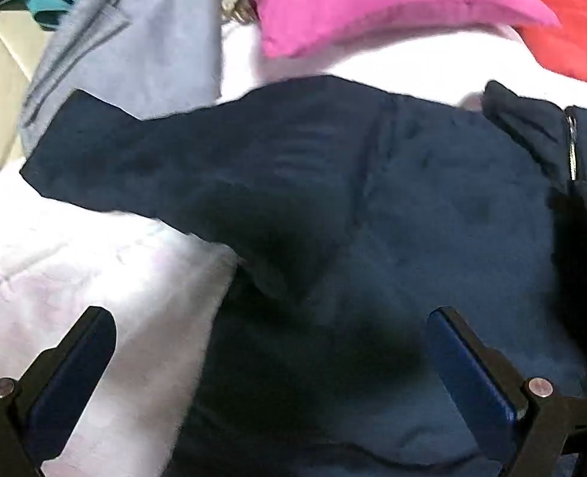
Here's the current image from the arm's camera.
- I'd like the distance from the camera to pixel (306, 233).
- Approx. 7.4 inches
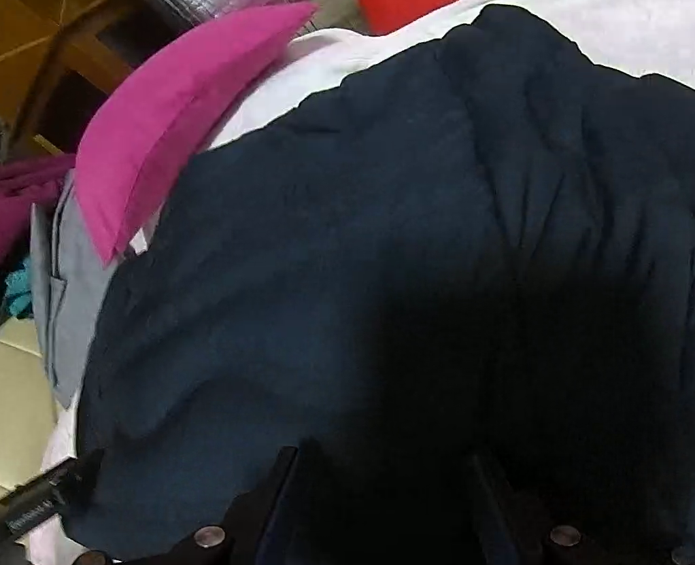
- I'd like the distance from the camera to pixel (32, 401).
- Approx. 22.6 inches
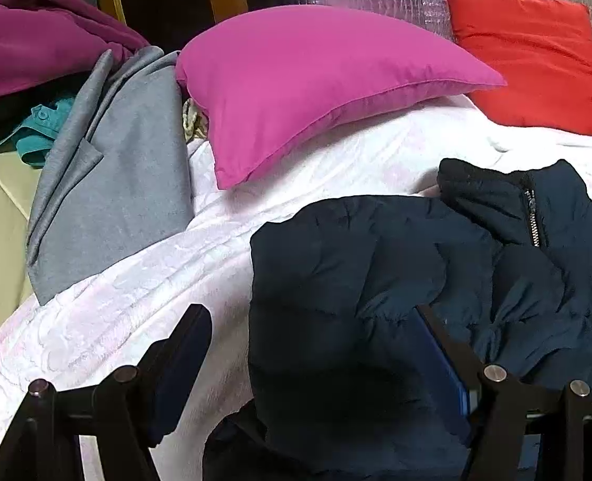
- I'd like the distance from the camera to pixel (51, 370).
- Approx. 9.5 inches
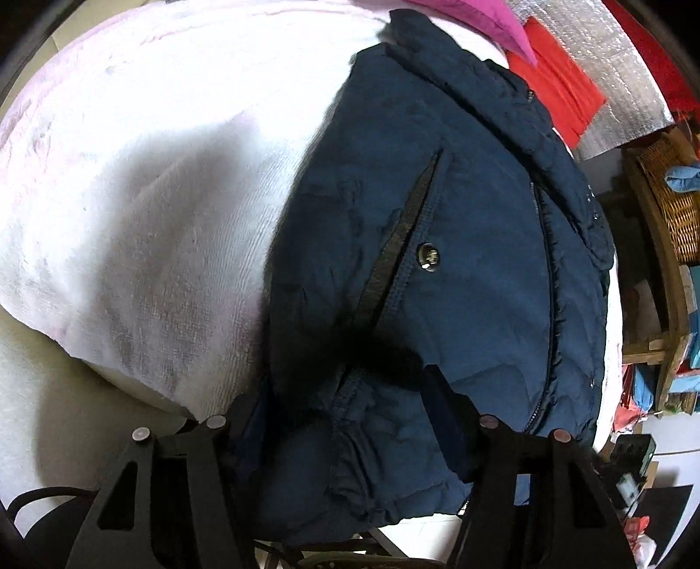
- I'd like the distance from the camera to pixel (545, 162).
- Approx. 8.5 inches
